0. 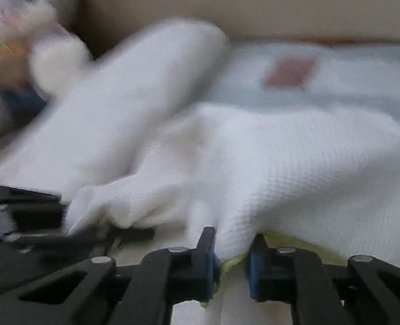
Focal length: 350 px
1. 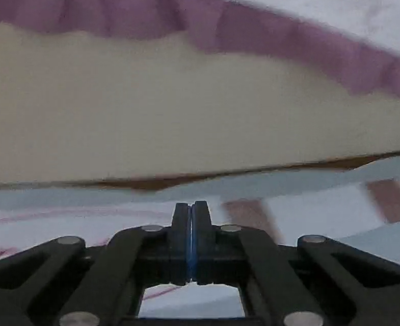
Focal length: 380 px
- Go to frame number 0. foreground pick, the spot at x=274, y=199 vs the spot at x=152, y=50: The spot at x=274, y=199
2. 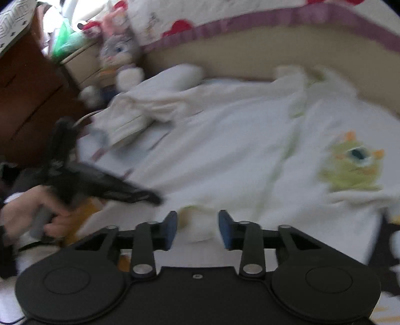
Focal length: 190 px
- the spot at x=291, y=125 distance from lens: 312 millimeters
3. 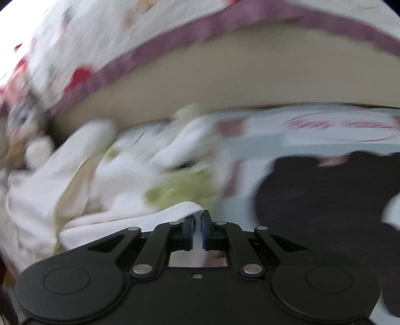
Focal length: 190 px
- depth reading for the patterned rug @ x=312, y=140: 278 millimeters
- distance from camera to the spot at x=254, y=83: 358 millimeters
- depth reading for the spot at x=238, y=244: 74 millimeters
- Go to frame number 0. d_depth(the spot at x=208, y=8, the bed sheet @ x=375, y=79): 197 millimeters
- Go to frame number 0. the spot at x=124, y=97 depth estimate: 427 millimeters
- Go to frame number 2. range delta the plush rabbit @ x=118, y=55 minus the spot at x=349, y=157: 436 millimeters
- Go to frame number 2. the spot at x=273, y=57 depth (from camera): 403 millimeters
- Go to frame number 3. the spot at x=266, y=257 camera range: 70 millimeters
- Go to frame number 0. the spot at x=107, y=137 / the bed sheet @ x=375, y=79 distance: 314 millimeters
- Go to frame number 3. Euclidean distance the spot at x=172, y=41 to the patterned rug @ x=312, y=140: 334 millimeters
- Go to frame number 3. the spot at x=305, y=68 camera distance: 295 millimeters
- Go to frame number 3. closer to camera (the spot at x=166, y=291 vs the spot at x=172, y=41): The spot at x=166, y=291
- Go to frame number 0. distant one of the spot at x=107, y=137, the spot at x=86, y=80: The spot at x=86, y=80
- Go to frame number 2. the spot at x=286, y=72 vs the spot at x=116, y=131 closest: The spot at x=286, y=72
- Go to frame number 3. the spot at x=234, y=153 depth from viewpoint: 328 millimeters
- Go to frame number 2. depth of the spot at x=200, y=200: 282 millimeters
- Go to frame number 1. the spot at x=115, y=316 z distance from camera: 64 millimeters
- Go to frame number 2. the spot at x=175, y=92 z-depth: 451 millimeters
